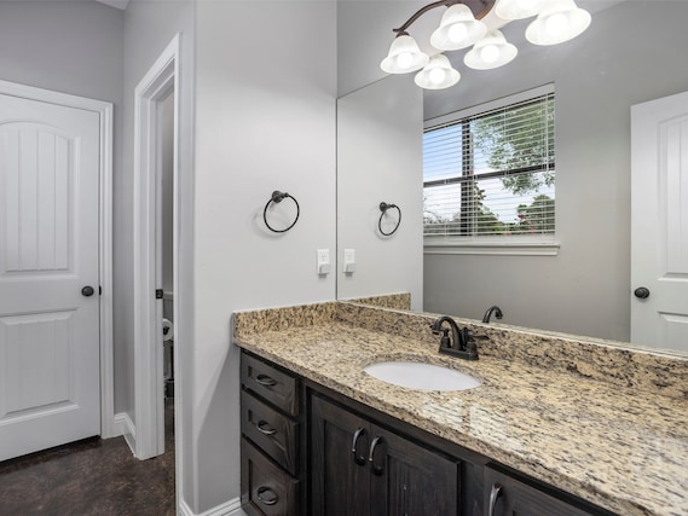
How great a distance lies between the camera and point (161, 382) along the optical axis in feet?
7.45

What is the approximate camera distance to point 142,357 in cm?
222

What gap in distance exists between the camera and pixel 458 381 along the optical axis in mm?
1276

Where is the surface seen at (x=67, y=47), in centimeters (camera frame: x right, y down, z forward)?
(-166, -126, 231)

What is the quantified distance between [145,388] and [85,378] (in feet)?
1.68

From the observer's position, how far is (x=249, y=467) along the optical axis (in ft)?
5.32

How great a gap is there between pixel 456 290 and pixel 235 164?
1049mm

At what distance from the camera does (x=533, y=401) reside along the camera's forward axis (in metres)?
0.98

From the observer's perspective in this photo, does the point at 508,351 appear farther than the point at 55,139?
No

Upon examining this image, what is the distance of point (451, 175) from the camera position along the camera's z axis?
158cm

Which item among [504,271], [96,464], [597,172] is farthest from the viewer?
[96,464]

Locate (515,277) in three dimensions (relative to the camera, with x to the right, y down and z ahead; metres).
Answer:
(0.61, 0.07, 1.39)

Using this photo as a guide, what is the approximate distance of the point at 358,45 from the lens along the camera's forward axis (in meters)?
1.93

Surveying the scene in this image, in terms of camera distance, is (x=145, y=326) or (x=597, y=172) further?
(x=145, y=326)

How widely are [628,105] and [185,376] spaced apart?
70.8 inches

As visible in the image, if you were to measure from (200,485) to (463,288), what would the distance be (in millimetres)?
1328

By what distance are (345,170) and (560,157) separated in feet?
3.33

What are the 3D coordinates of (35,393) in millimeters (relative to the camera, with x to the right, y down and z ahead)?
(-1799, 790, 2251)

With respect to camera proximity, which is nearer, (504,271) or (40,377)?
(504,271)

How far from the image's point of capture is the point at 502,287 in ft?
4.67

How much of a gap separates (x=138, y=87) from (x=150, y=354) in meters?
1.51

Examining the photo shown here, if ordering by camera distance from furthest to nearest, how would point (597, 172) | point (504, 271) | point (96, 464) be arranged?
point (96, 464) → point (504, 271) → point (597, 172)

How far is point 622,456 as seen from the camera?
72cm
